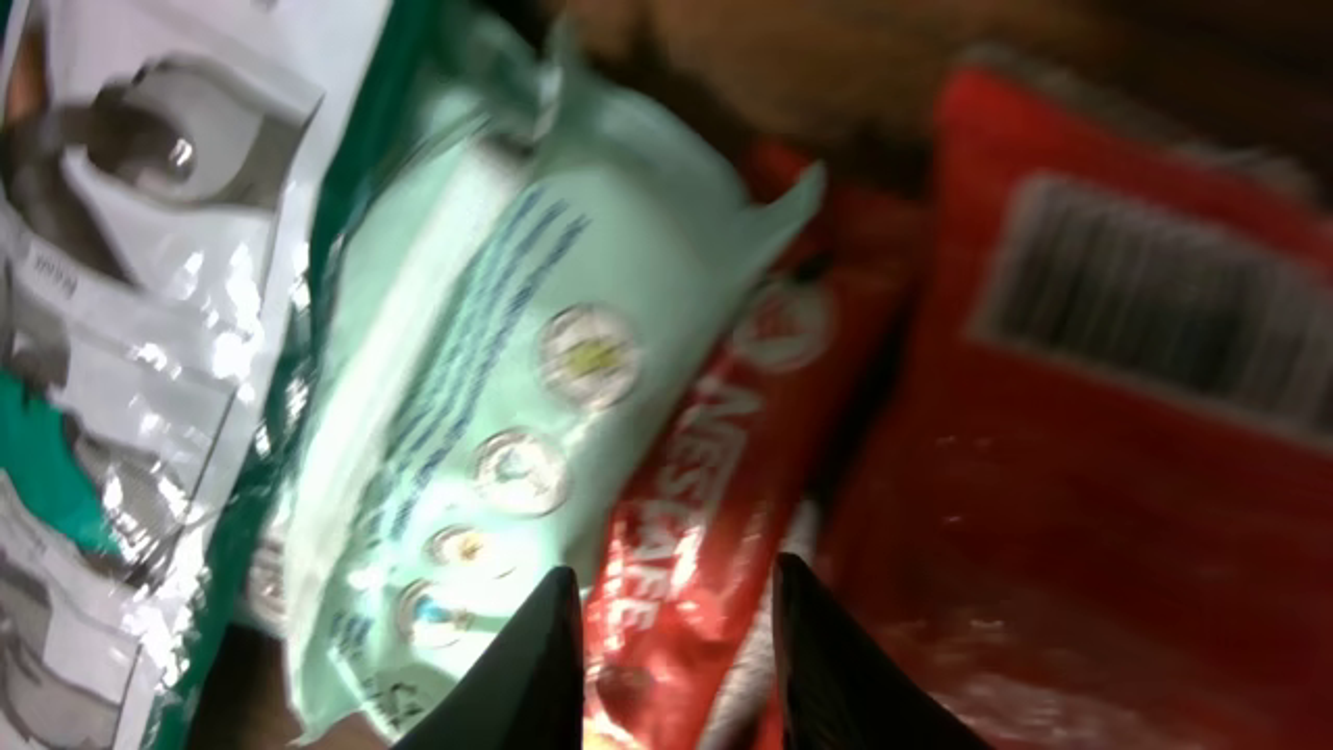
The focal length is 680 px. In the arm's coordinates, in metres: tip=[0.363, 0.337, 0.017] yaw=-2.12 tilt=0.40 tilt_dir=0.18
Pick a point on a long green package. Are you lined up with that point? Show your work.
Long green package: pixel (567, 238)
Where the gripper would land: (674, 593)
Offset right in the picture ≈ -0.011 m
Offset up in the picture ≈ 0.052 m
Picture right, in the arm's axes = (cos(yaw), sin(yaw)) = (cos(-2.12), sin(-2.12)) = (-0.522, -0.853)
Picture up, in the arm's axes = (-sin(yaw), cos(yaw)) = (0.853, -0.522)
Move = offset right * picture right + offset up * picture up = -0.011 * (-0.522, -0.853) + 0.052 * (0.853, -0.522) = (0.050, -0.018) m
Goal = tip + move = (0.363, 0.337) + (0.050, -0.018) = (0.413, 0.319) m
Length of the move = sqrt(0.050^2 + (-0.018)^2) = 0.053 m
Lined up (within 0.02 m)? 0.053 >= 0.02, so no
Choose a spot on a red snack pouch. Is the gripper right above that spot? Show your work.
Red snack pouch: pixel (734, 509)
Where the gripper would land: (674, 593)
Offset right in the picture ≈ 0.009 m
Offset up in the picture ≈ 0.015 m
Picture right, in the arm's axes = (cos(yaw), sin(yaw)) = (cos(-2.12), sin(-2.12)) = (-0.522, -0.853)
Picture up, in the arm's axes = (-sin(yaw), cos(yaw)) = (0.853, -0.522)
Move = offset right * picture right + offset up * picture up = 0.009 * (-0.522, -0.853) + 0.015 * (0.853, -0.522) = (0.008, -0.016) m
Goal = tip + move = (0.363, 0.337) + (0.008, -0.016) = (0.371, 0.321) m
Length of the move = sqrt(0.008^2 + (-0.016)^2) = 0.018 m
Lined up (within 0.02 m)? 0.018 < 0.02, so yes
